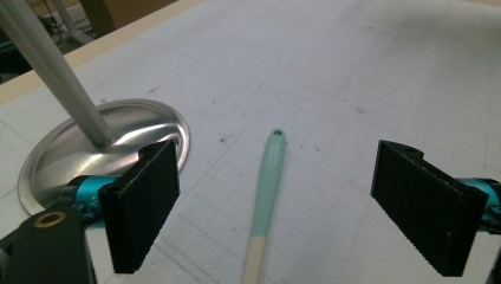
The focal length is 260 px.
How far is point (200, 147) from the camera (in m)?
0.24
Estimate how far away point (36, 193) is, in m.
0.20
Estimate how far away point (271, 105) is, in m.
0.28
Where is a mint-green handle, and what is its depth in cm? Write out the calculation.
Position in the image: (272, 163)
Endpoints: (259, 180), (279, 184)
Apparent size = √((279 − 259)² + (184 − 180)²) = 20 px
Physical size ≈ 1.7 cm
Distance from the camera = focal length × physical size / apparent size = 260 × 1.7 / 20 = 22.1 cm
